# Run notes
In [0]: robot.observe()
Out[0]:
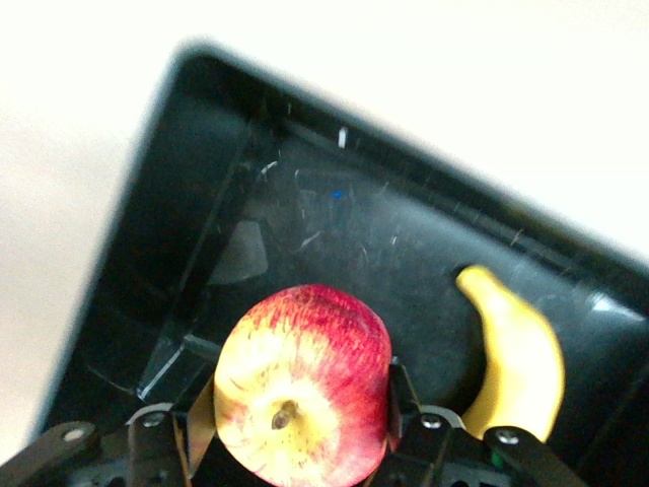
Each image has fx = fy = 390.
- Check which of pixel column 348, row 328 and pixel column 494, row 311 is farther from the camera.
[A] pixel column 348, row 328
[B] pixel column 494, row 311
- [B]
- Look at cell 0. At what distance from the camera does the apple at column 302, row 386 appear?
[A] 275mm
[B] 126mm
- [B]
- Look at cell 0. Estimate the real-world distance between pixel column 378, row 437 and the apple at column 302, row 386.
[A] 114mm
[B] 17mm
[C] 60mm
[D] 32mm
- [D]
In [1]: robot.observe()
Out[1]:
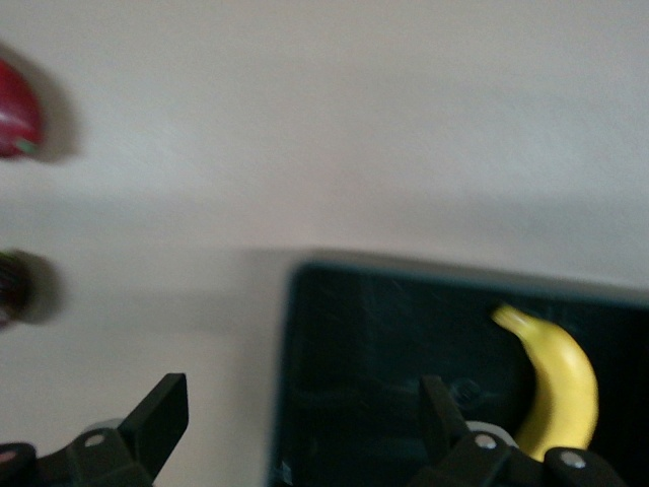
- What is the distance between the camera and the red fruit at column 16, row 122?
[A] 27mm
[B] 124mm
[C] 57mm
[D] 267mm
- [D]
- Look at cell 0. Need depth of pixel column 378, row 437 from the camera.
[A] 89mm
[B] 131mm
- [B]
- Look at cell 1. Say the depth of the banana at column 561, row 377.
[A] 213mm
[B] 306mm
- [B]
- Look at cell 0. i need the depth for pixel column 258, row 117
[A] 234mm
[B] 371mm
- [A]
